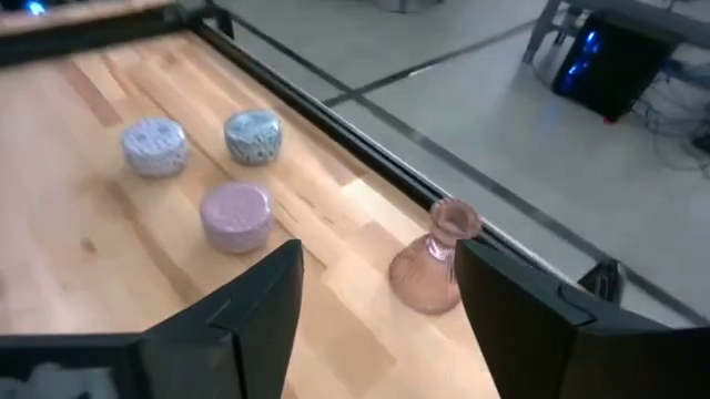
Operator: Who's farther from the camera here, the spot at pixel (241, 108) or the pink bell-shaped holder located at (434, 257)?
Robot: the spot at pixel (241, 108)
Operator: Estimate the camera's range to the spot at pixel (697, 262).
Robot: ~1.47 metres
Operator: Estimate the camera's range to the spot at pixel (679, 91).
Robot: ~2.41 metres
